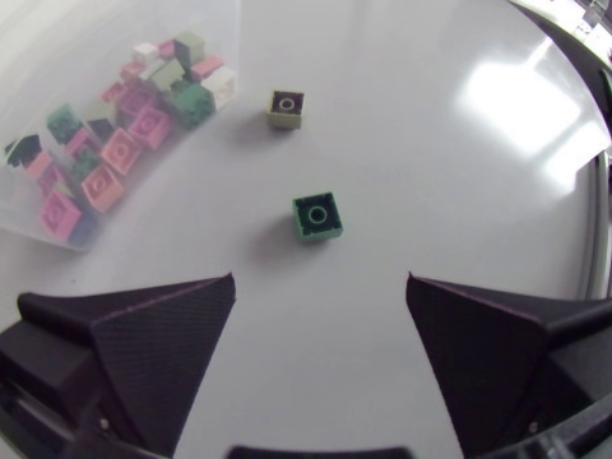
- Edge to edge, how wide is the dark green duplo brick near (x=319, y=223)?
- about 3.4 cm
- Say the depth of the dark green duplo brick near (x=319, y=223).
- about 21.3 cm
